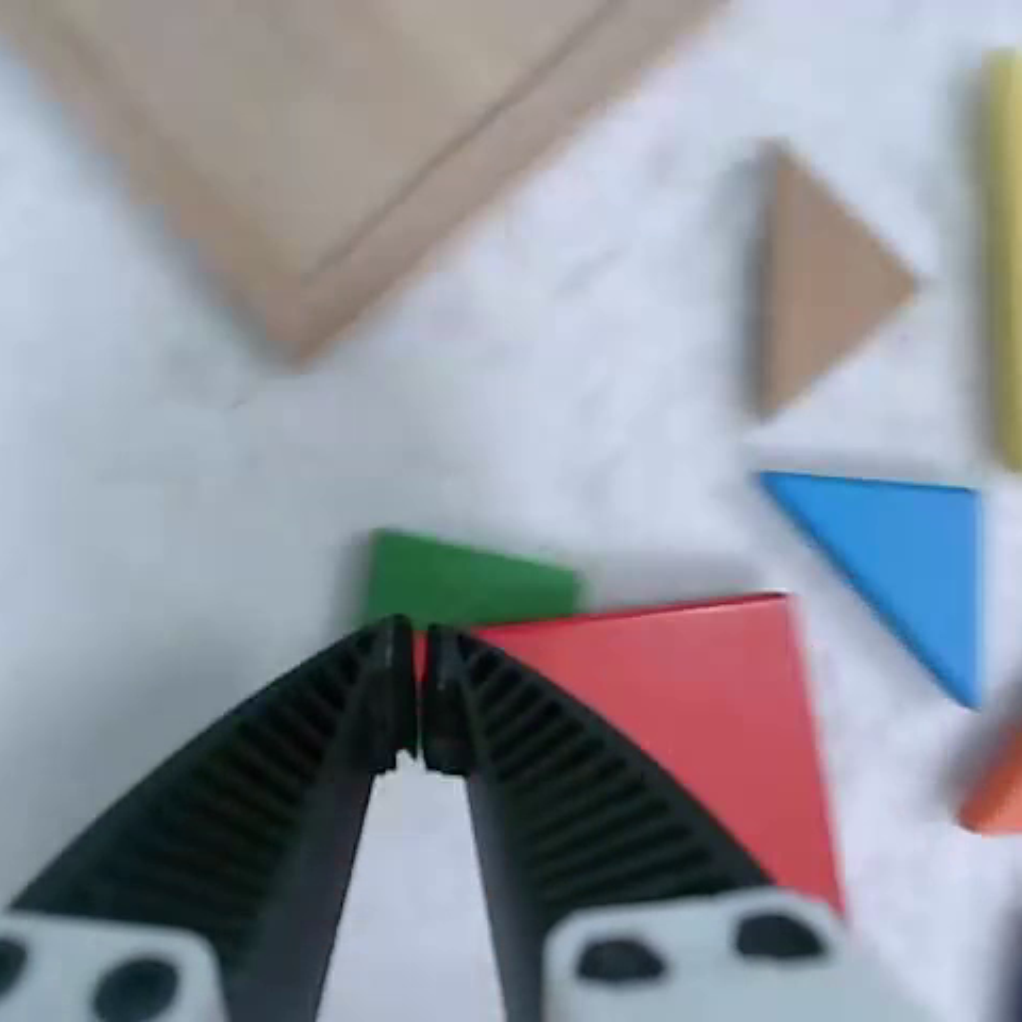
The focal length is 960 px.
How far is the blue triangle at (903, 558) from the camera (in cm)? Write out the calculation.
Real size: about 2.7 cm
Endpoints: (861, 597), (980, 490)
Apparent size = sqrt((980 - 861)^2 + (597 - 490)^2) = 160 px
Depth = focal length * real size / apparent size = 960 * 2.7 / 160 = 16.2 cm
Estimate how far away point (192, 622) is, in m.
0.189
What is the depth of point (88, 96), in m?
0.199
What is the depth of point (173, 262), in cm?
19.5
